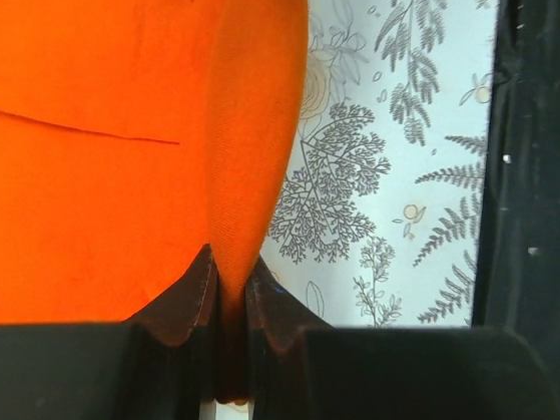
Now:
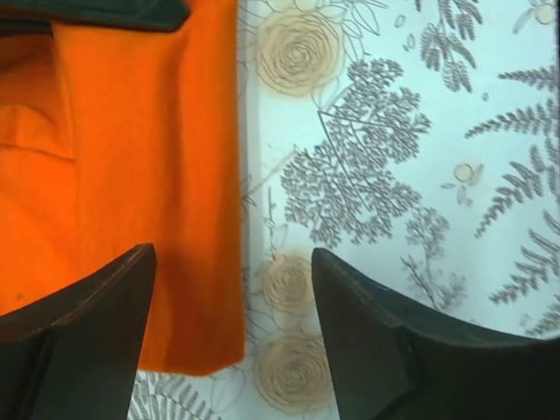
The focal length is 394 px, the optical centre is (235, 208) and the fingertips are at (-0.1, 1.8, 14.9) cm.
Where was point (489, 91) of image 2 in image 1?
[437, 148]
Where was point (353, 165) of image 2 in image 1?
[324, 193]
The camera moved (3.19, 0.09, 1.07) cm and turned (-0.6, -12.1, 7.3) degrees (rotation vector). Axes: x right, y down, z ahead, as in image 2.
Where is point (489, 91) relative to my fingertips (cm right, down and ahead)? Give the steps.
In image 1: (437, 148)
Lens distortion: small
Corrected for the turn = (437, 148) rotated by (0.6, 12.1, -7.3) degrees = (546, 100)
Parallax in x = 546 − 489 = 57 px
Pixels from centre = 546 − 235 = 311 px
Depth = (focal length × move right − pixels from centre × move ahead) / parallax = (394 × 3.19 − 311 × 1.07) / 57 = (1256.86 − 332.77) / 57 = 924.09 / 57 = 16.2 cm
Right of the camera ≈ 10.6 cm
Down from the camera ≈ -4.9 cm
Offset = (right, down, depth) − fingertips = (10.6, -4.9, 16.2) − (-0.1, 1.8, 14.9) = (10.7, -6.7, 1.3) cm
If I closed now, would that point be between the fingertips? no
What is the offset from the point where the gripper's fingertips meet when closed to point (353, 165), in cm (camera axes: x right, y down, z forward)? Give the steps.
In image 1: (324, 193)
Lens distortion: small
Corrected for the turn = (324, 193) rotated by (0.6, 12.1, -7.3) degrees = (414, 170)
Parallax in x = 414 − 353 = 61 px
Pixels from centre = 414 − 235 = 179 px
Depth = (focal length × move right − pixels from centre × move ahead) / parallax = (394 × 3.19 − 179 × 1.07) / 61 = (1256.86 − 191.53) / 61 = 1065.33 / 61 = 17.5 cm
Right of the camera = (x − centre x) × depth / focal length = (353 − 235) × 17.5 / 394 = 5.2 cm
Down from the camera = (y − centre y) × depth / focal length = (165 − 208) × 17.5 / 394 = -1.9 cm
Offset = (right, down, depth) − fingertips = (5.2, -1.9, 17.5) − (-0.1, 1.8, 14.9) = (5.3, -3.7, 2.6) cm
If I closed now, would that point be between the fingertips? no
